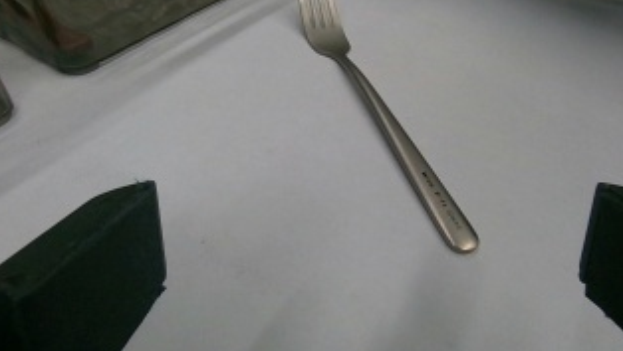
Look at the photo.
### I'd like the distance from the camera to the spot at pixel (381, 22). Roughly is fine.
28 cm

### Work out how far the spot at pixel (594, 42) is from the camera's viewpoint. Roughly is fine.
29 cm

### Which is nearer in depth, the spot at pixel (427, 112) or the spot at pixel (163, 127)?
The spot at pixel (163, 127)

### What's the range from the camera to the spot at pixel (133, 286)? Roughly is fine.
8 cm

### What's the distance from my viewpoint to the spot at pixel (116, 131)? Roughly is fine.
19 cm

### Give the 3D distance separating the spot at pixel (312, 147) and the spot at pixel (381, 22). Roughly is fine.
13 cm

